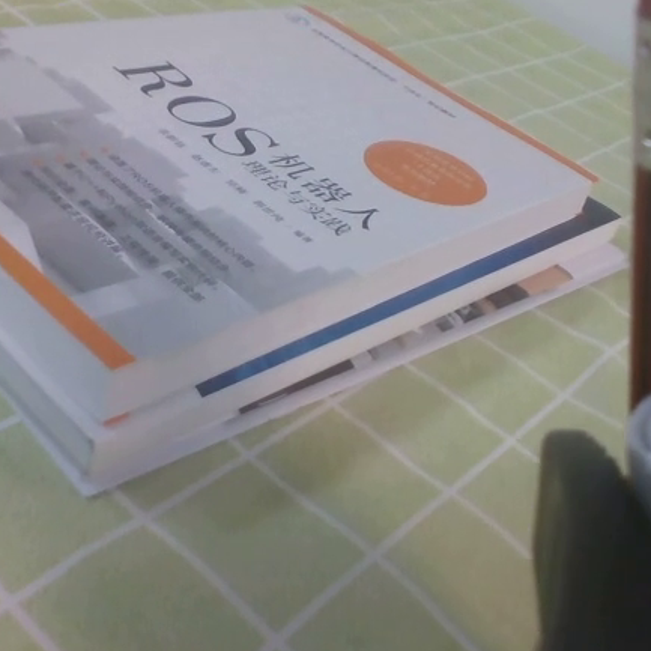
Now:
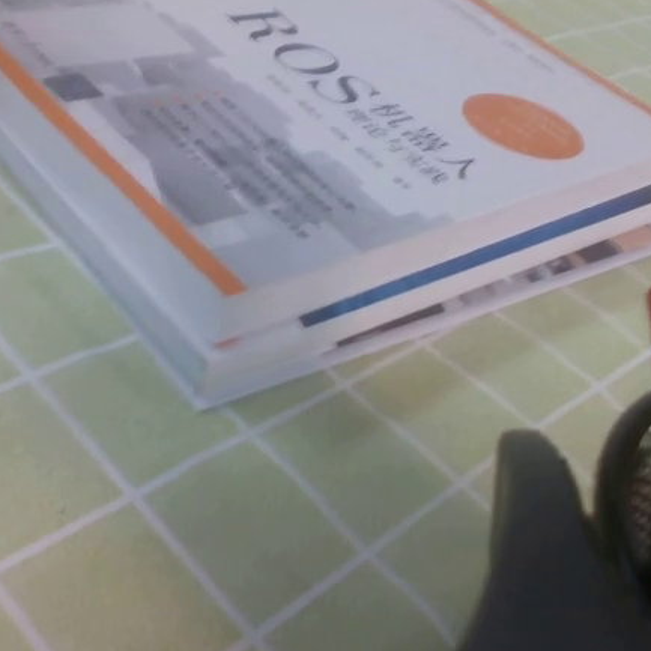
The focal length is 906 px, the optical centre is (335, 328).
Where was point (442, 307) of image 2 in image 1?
[351, 363]
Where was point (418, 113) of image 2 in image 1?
[318, 163]
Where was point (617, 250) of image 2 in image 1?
[525, 294]
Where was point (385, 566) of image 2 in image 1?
out of view
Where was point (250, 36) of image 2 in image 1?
[141, 90]
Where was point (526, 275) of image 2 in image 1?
[436, 325]
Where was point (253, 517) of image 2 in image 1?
[148, 613]
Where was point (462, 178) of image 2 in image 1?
[365, 228]
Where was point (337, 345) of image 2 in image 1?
[240, 412]
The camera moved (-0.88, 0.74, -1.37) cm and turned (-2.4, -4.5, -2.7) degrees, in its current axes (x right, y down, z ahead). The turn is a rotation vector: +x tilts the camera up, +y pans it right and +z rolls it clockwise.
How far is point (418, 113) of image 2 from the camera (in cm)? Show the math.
Same point in image 1: (318, 163)
Lens distortion: small
With the camera's turn undone = (318, 163) rotated by (2.4, 4.5, 2.7) degrees = (398, 124)
Shift in x = 398 - 418 = -20 px
Pixels from centre = 398 - 335 = 63 px
Depth = (focal length × move right - pixels from centre × move ahead) / shift = (906 × (-0.88) - 63 × (-1.37)) / (-20) = (-797.28 - (-86.31)) / (-20) = -710.97 / (-20) = 35.5 cm
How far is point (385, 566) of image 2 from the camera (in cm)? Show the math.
Same point in image 1: out of view, so can't triangulate
Depth by eye ≈ 23.7 cm
